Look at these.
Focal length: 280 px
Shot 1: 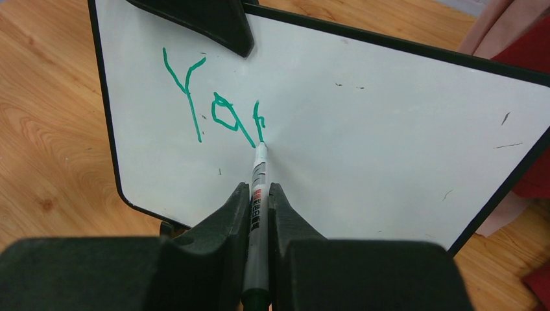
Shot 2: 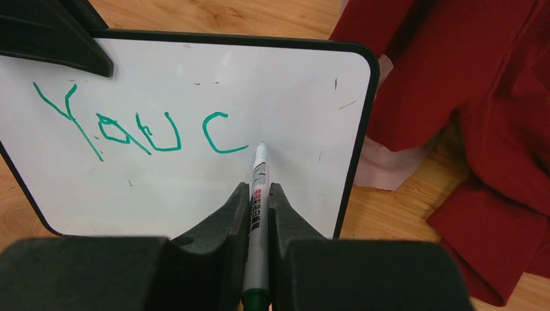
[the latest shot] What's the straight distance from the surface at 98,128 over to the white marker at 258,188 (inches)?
approx. 6.2 inches
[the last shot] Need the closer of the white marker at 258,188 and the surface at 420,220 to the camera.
the white marker at 258,188
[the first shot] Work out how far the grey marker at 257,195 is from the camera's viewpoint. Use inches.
approx. 4.9 inches
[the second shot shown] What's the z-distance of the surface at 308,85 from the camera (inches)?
approx. 7.3 inches
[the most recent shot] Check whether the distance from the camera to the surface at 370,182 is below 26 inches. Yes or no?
yes
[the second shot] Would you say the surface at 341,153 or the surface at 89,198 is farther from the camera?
the surface at 89,198
